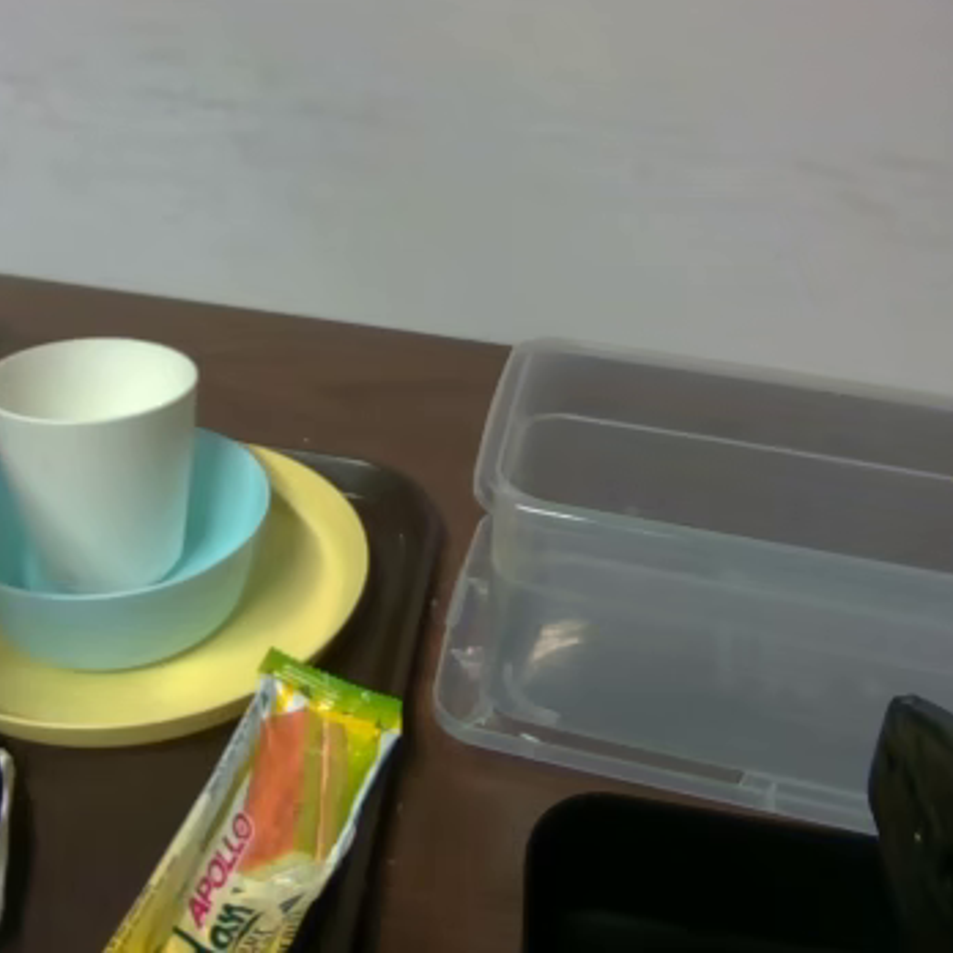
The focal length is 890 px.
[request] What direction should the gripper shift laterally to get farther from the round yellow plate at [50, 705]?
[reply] Right
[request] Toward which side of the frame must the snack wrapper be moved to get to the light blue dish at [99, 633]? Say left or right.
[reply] Left
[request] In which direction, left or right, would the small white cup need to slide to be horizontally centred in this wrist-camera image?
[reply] Right
